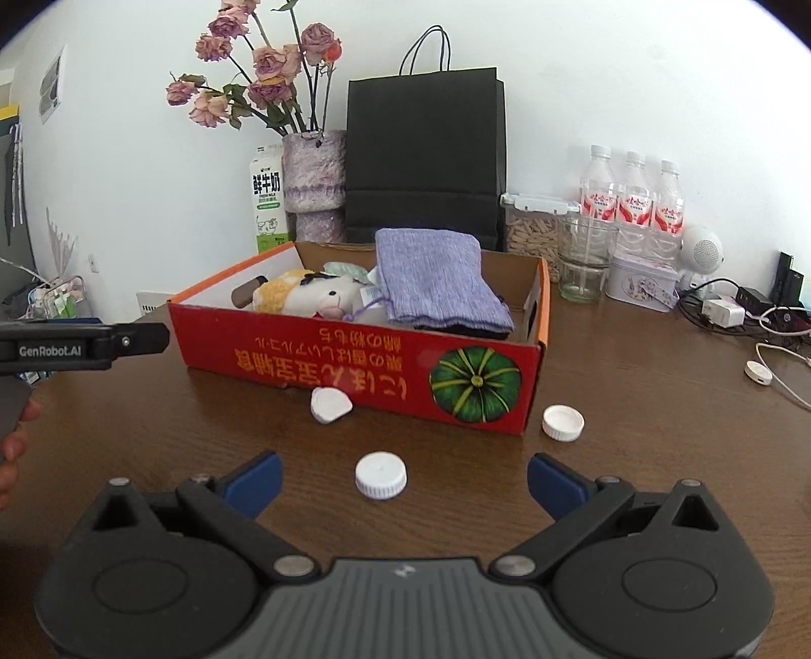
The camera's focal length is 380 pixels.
Find the true width of the white bottle cap at (x=381, y=477).
(A) 1.2 inches
(B) 4.0 inches
(C) 2.2 inches
Answer:
(A) 1.2 inches
How far apart are the red cardboard box at (x=480, y=383) and the white bottle cap at (x=381, y=477) in real space, point to point?
(A) 3.4 inches
(B) 14.4 inches
(C) 7.0 inches
Answer:
(A) 3.4 inches
Which of the white bottle cap at (x=381, y=477) and the plush toy at (x=305, y=294) is at the greater distance from the camera?
(A) the white bottle cap
(B) the plush toy
Answer:
(B) the plush toy
